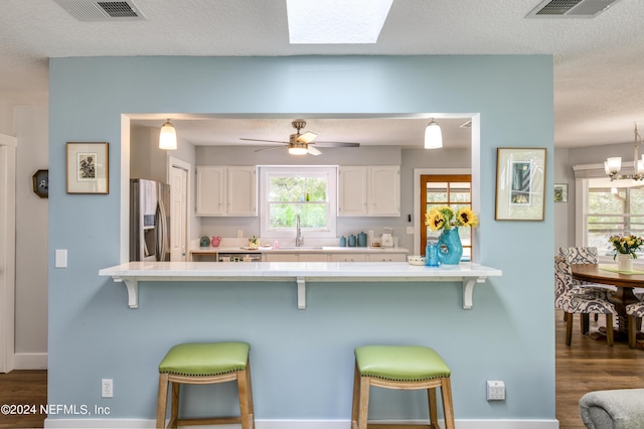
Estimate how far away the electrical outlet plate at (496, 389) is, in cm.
252.1
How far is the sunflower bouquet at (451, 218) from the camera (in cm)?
241.4
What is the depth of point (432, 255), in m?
2.451
